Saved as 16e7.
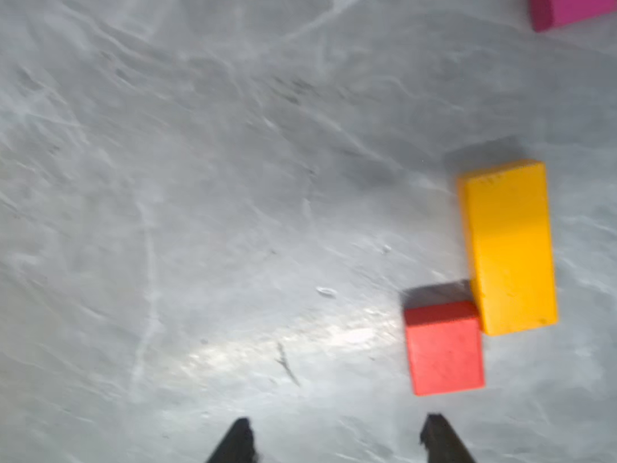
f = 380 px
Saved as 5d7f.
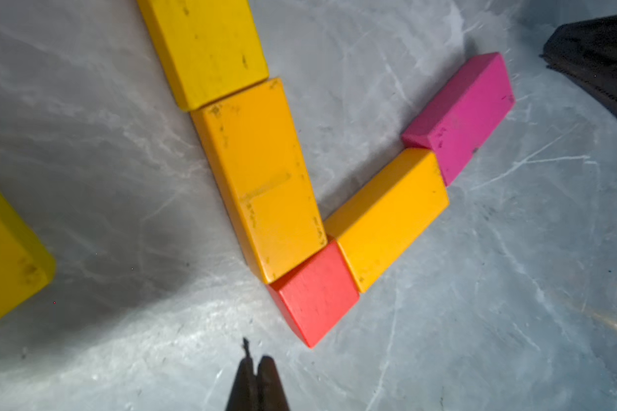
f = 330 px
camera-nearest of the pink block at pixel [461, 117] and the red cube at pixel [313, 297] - The red cube
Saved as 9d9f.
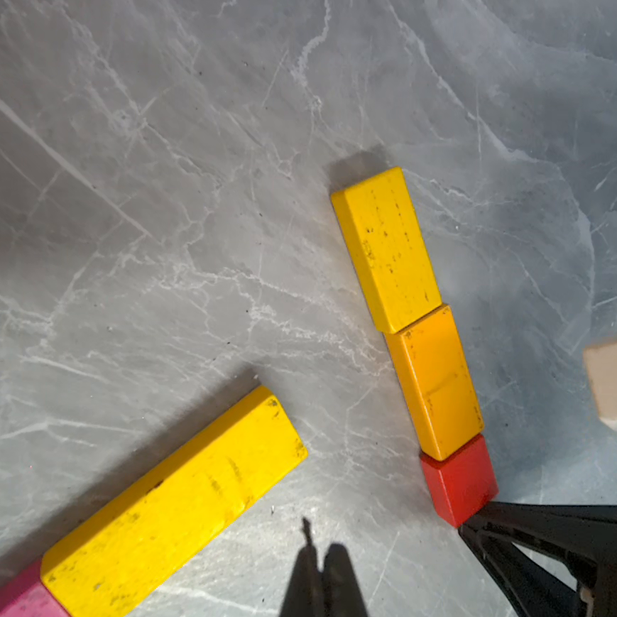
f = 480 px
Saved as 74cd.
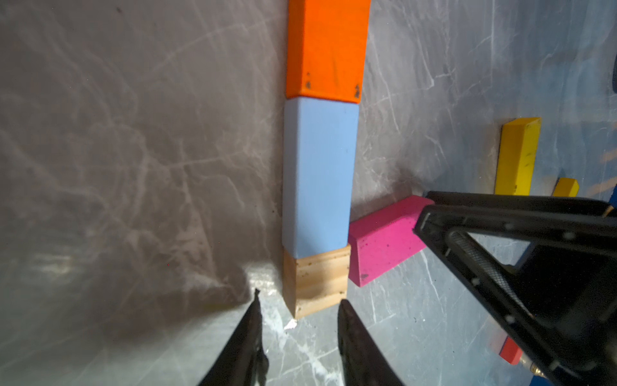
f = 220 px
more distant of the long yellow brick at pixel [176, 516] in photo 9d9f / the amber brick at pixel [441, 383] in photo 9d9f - The amber brick
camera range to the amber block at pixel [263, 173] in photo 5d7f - 11.0 centimeters
